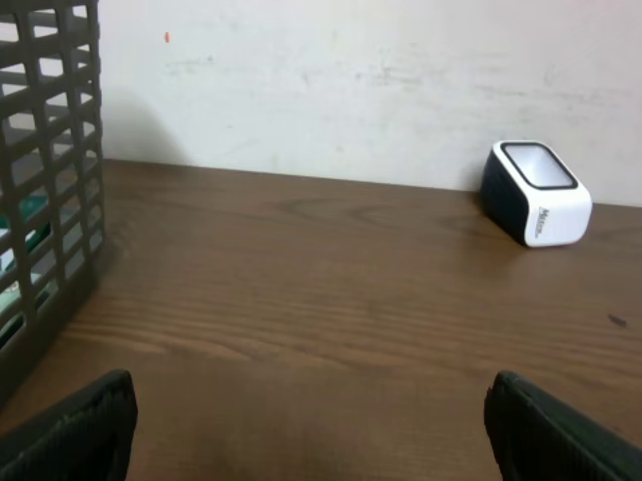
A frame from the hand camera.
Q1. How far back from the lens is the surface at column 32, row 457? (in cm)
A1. 6.2 cm

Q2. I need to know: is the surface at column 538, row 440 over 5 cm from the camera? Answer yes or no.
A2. yes

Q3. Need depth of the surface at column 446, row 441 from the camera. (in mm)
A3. 278 mm

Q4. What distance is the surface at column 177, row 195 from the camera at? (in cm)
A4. 53.2 cm

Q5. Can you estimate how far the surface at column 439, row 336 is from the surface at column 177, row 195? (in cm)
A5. 35.1 cm

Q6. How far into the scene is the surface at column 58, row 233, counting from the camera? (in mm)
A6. 282 mm

